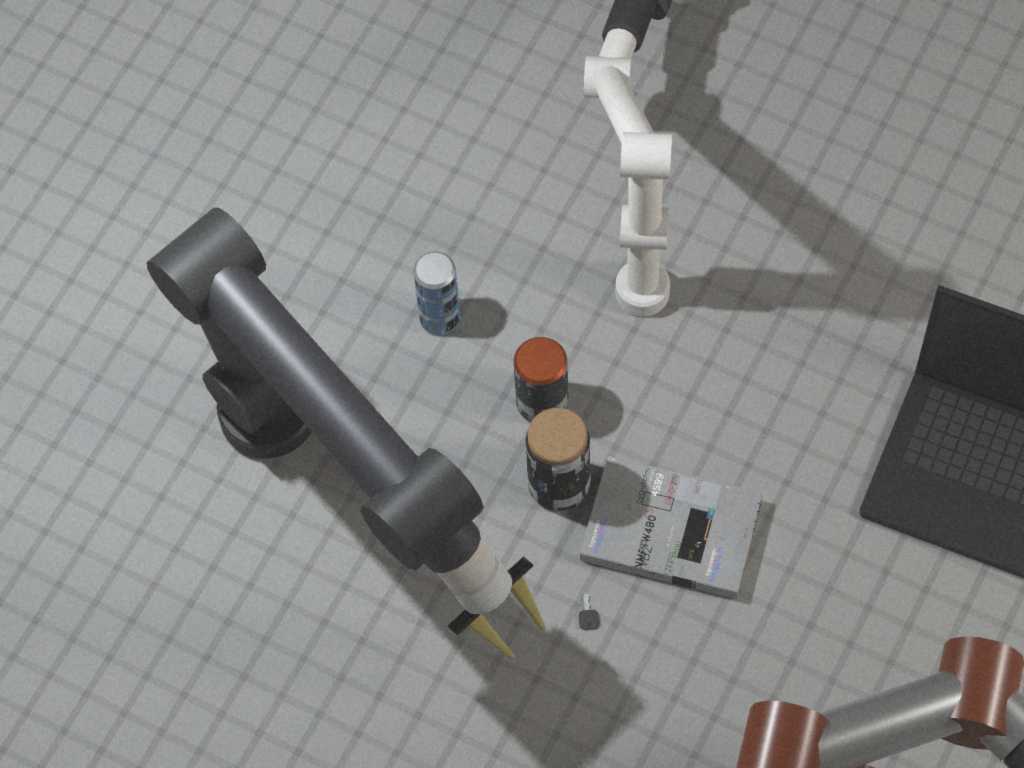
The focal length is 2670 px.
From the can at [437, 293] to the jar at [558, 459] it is 0.3 m.
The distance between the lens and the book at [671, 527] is 3.3 m.
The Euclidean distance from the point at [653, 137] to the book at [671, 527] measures 0.5 m.
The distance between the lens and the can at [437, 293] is 3.3 m.
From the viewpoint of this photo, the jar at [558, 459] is 3.2 m away.
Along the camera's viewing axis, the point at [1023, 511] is 3.3 m out.
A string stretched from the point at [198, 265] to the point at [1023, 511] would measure 1.1 m.
